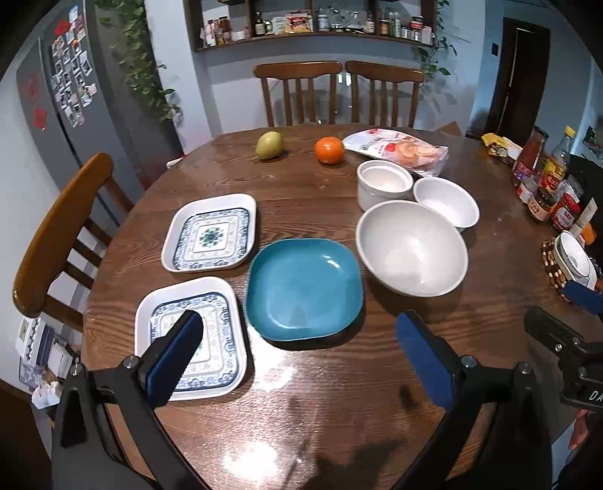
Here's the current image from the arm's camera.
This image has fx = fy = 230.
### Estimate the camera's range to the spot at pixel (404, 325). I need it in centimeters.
10.1

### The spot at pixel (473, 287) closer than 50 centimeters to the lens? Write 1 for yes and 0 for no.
1

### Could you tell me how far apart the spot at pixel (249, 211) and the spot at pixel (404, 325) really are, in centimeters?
31.4

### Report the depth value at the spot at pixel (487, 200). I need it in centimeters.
37.4

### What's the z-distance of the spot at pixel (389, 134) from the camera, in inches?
19.1

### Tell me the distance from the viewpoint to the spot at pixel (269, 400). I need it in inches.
7.8

